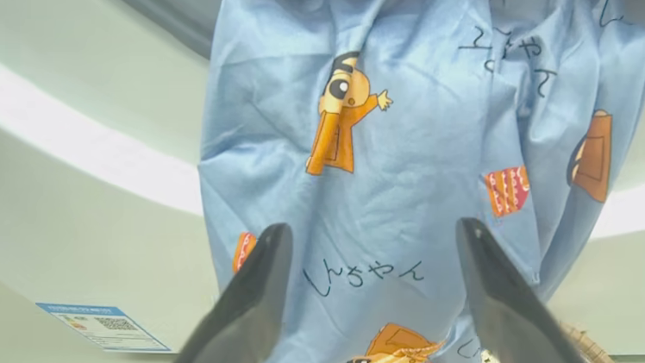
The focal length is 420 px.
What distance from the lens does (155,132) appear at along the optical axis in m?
0.226

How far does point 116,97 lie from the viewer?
0.217 meters

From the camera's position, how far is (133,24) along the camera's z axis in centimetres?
19.3

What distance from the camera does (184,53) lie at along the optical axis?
202mm

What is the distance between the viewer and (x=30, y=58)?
20.6 centimetres

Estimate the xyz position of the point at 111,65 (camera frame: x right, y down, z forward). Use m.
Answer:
(-0.098, -0.054, 0.207)

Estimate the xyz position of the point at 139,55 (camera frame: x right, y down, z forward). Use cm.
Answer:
(-8.4, -5.8, 20.3)

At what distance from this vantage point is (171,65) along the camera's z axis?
205mm

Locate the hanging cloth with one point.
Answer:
(410, 113)

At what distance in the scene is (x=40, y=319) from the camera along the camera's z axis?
0.406m

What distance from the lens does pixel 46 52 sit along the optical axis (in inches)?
8.01

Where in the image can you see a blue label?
(103,325)
